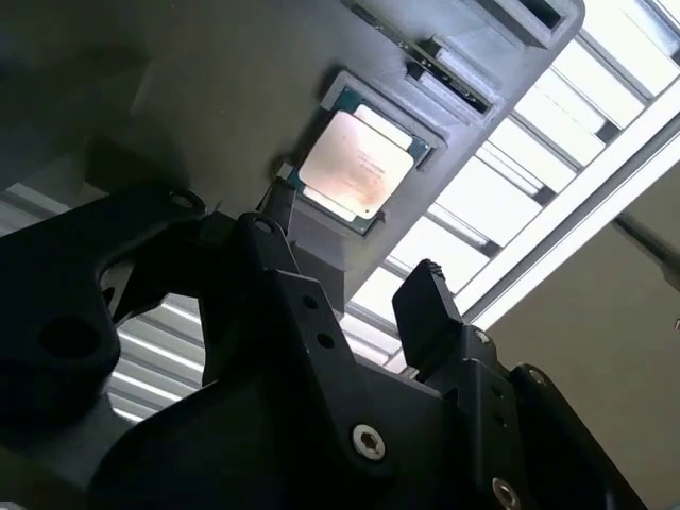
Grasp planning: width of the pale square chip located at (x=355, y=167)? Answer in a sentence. To grasp the pale square chip located at (x=355, y=167), the gripper must open about 4 cm.
